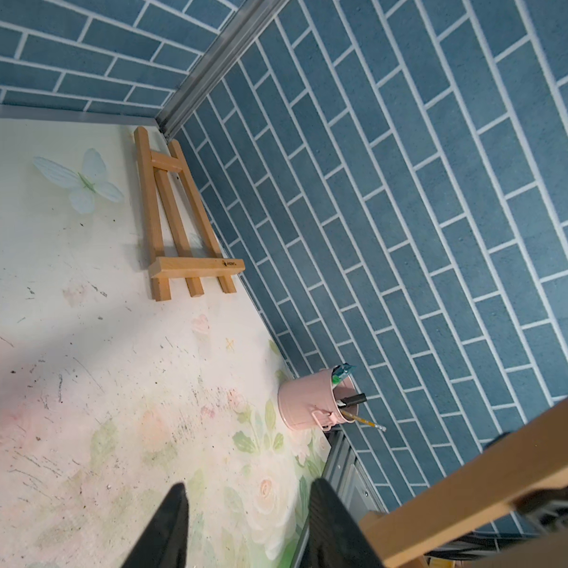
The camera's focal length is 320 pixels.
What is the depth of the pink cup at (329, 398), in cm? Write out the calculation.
True span ~ 15.7 cm
Opposite edges: (281, 415), (356, 390)
Span in the image = sqrt((356 - 281)**2 + (415 - 390)**2) = 79 px
Distance = focal length * true span / span in the image = 320 * 15.7 / 79 = 63.6 cm
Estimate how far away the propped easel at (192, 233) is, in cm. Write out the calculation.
True span ~ 25.0 cm
Opposite edges: (183, 154), (199, 295)
Span in the image = sqrt((199 - 183)**2 + (295 - 154)**2) = 142 px
Distance = focal length * true span / span in the image = 320 * 25.0 / 142 = 56.3 cm
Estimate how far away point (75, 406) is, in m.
0.345
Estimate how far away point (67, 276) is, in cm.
38.4
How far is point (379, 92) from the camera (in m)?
0.494
